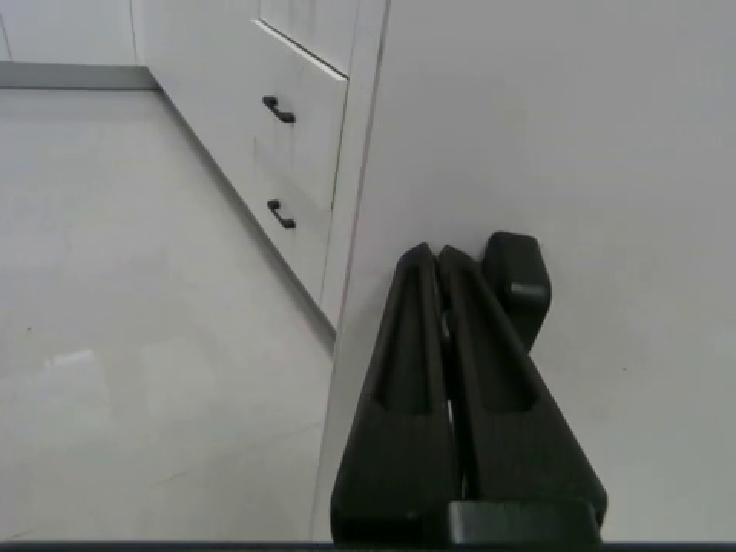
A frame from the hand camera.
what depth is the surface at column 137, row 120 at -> 172.7 cm
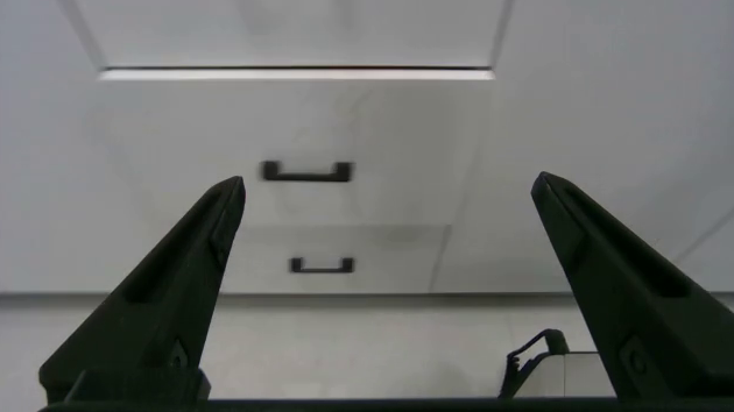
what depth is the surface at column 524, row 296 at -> 79.3 cm
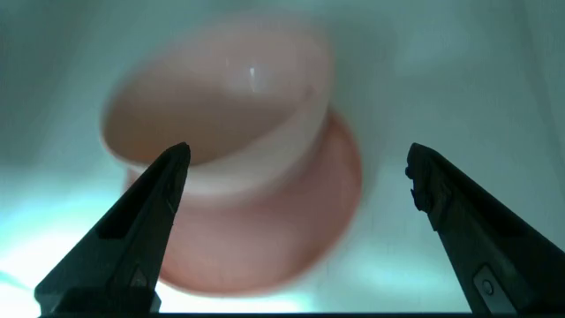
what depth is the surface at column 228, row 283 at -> 15.5 cm
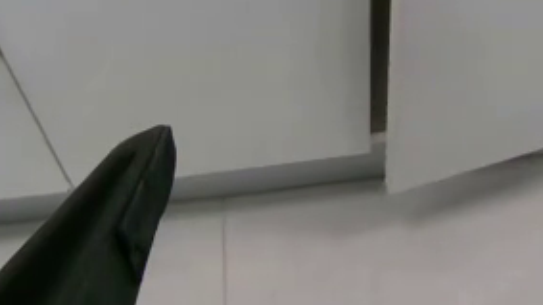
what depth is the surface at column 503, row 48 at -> 71.1 cm
